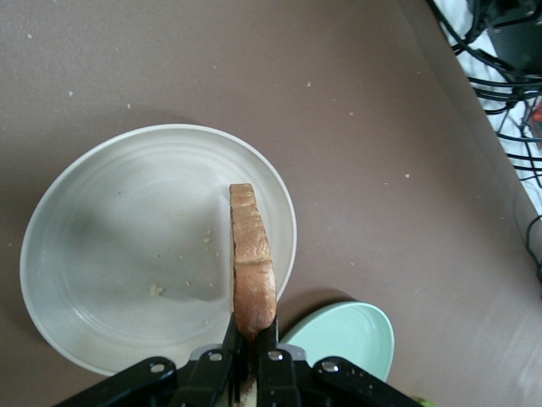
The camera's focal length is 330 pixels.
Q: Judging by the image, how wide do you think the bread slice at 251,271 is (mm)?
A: 17 millimetres
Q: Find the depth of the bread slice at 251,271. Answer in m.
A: 0.13 metres
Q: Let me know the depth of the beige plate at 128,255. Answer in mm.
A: 246 millimetres
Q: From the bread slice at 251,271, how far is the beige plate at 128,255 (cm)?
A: 15 centimetres
